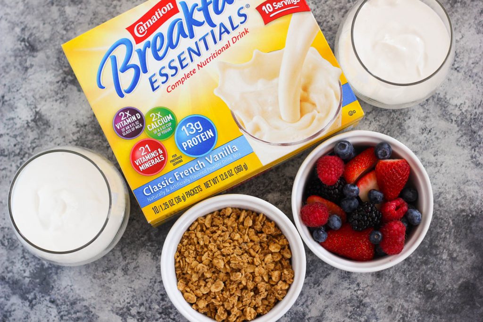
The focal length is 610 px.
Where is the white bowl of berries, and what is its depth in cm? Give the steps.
Position in the image: (362, 201)
Edge pixels: (316, 148), (408, 255)
Size in pixels = √((408 − 316)² + (255 − 148)²) = 141 px
Physical size ≈ 9.8 cm
Distance = focal length × physical size / size in pixels = 610 × 9.8 / 141 = 42.4 cm
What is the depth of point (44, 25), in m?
0.467
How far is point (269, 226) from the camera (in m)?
0.435
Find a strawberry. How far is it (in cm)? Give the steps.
Position in the image: (350, 243)
Edge pixels: (327, 238), (374, 248)
Size in pixels = √((374 − 327)² + (248 − 238)²) = 48 px
Physical size ≈ 3.3 cm
Distance = focal length × physical size / size in pixels = 610 × 3.3 / 48 = 41.9 cm
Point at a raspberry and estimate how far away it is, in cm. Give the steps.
Position in the image: (393, 237)
Edge pixels: (390, 254), (395, 220)
Size in pixels = √((395 − 390)² + (254 − 220)²) = 34 px
Physical size ≈ 2.3 cm
Distance = focal length × physical size / size in pixels = 610 × 2.3 / 34 = 41.3 cm
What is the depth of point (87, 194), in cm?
41.0
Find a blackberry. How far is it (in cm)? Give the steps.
Position in the image: (364, 216)
Edge pixels: (350, 223), (378, 210)
Size in pixels = √((378 − 350)² + (223 − 210)²) = 31 px
Physical size ≈ 2.1 cm
Distance = focal length × physical size / size in pixels = 610 × 2.1 / 31 = 41.3 cm
